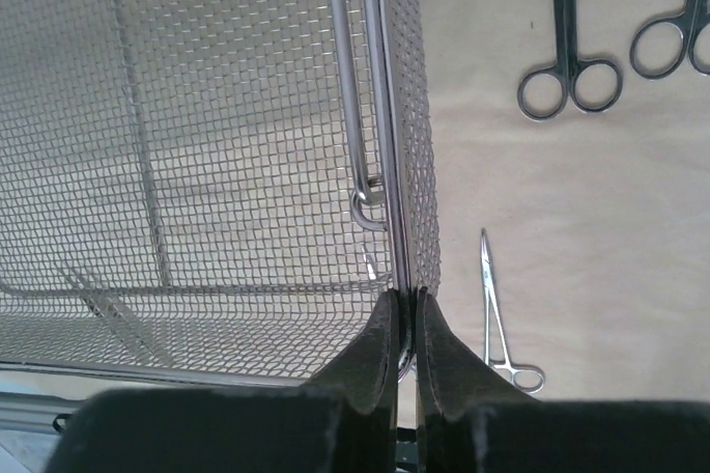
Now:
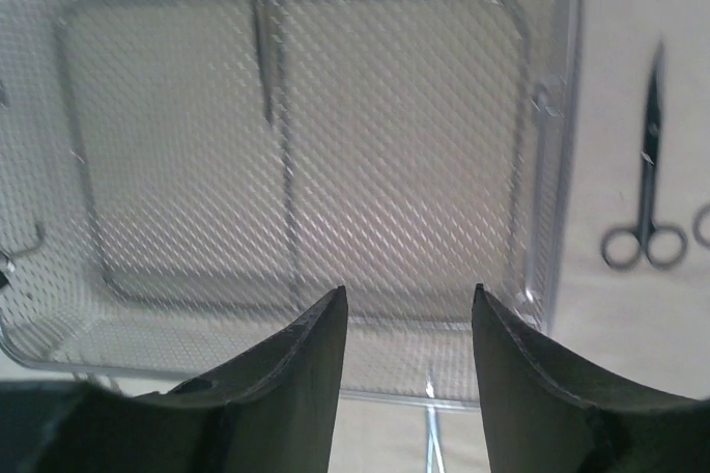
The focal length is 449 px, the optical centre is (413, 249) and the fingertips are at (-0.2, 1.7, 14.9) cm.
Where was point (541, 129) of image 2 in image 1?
out of view
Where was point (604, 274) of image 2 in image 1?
[524, 128]
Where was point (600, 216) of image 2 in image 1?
[511, 56]
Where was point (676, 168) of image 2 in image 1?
out of view
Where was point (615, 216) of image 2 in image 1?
[529, 54]
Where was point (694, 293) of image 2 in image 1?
[638, 137]
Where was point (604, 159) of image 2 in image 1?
out of view
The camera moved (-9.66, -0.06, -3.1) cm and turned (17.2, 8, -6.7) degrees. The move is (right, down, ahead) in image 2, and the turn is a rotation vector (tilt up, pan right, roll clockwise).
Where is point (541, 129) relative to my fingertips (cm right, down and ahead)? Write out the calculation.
Same point in image 1: out of view, so can't triangulate
Depth by eye: about 27.6 cm
Right of the camera = (x - centre x) * depth / focal length = (541 - 413) * 27.6 / 449 = 7.9 cm
Down from the camera = (y - centre y) * depth / focal length = (129 - 249) * 27.6 / 449 = -7.4 cm
From the fingertips = (right, down, depth) - fingertips = (7.9, -7.4, 27.6) - (-0.2, 1.7, 14.9) = (8.1, -9.1, 12.7) cm
Between the fingers? no
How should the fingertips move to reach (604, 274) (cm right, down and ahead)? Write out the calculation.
Same point in image 1: (524, 128)
Lens distortion: small
With the camera's turn undone = (524, 128) rotated by (-17.2, -8, 6.7) degrees = (462, 276)
Disparity in x = 462 - 604 = -142 px
Pixels from centre = 462 - 413 = 49 px
Depth = (focal length * move right - pixels from centre * move ahead) / disparity = (449 * (-9.66) - 49 * (-3.1)) / (-142) = (-4337.34 - (-151.9)) / (-142) = -4185.44 / (-142) = 29.5 cm
Right of the camera: about 12.7 cm
Down from the camera: about 1.7 cm
From the fingertips = (right, down, depth) - fingertips = (12.7, 1.7, 29.5) - (-0.2, 1.7, 14.9) = (12.9, 0.0, 14.6) cm
Between the fingers? no
